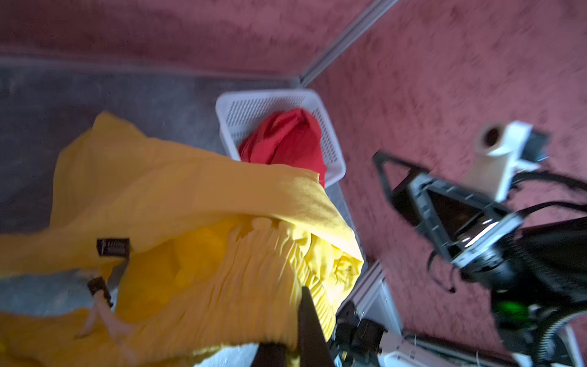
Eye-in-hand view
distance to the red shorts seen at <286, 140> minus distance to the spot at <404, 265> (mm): -236
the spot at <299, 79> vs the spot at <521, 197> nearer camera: spot at <521, 197>
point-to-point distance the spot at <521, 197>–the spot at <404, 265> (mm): 378
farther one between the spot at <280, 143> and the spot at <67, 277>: spot at <280, 143>
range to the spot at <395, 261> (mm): 760
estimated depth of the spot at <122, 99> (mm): 412
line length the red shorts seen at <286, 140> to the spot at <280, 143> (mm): 17
